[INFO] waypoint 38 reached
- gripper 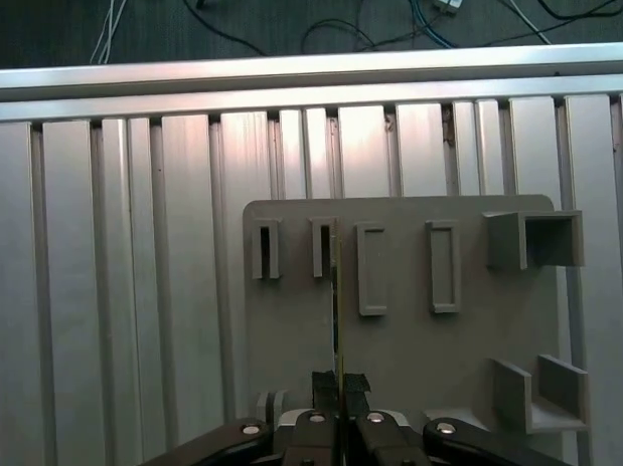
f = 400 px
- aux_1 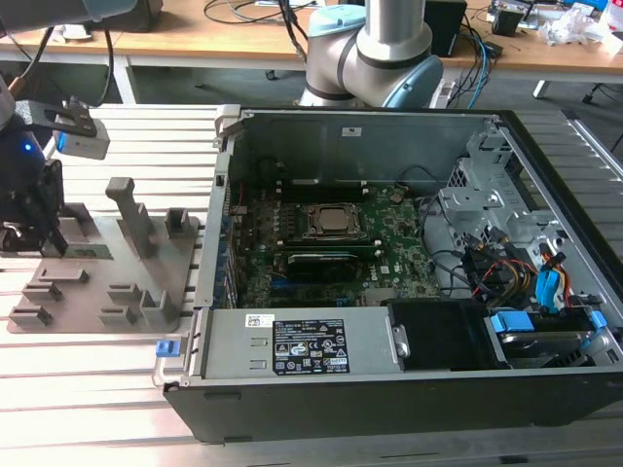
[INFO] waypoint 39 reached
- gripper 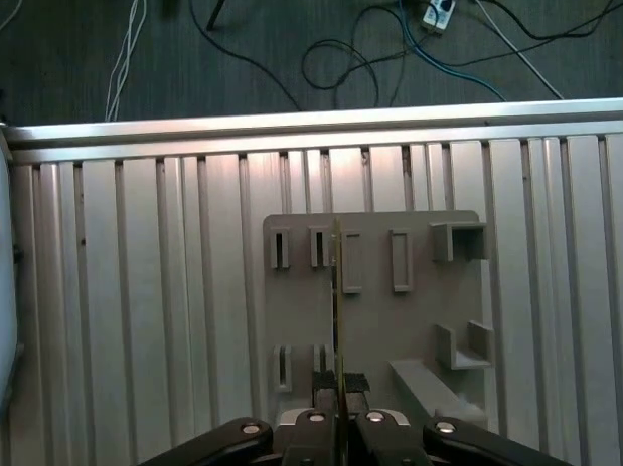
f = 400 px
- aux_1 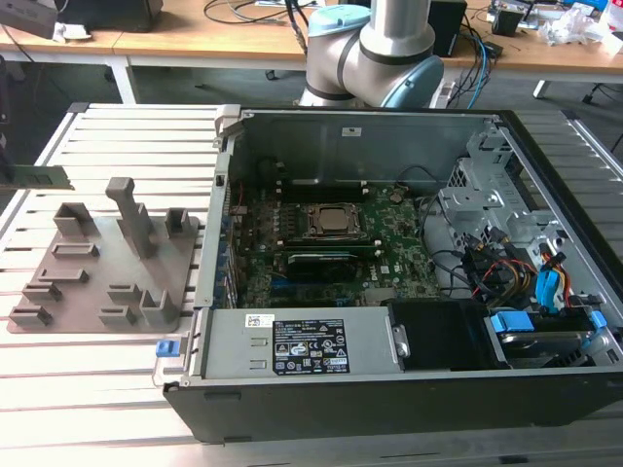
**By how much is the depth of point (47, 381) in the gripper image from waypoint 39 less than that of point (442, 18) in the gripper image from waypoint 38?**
30.1in

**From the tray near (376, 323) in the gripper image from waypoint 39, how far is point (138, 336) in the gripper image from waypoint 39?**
8.9in

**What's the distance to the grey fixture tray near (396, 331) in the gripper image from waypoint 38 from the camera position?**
10.2in

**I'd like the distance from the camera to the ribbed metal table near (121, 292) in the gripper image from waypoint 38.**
10.4in

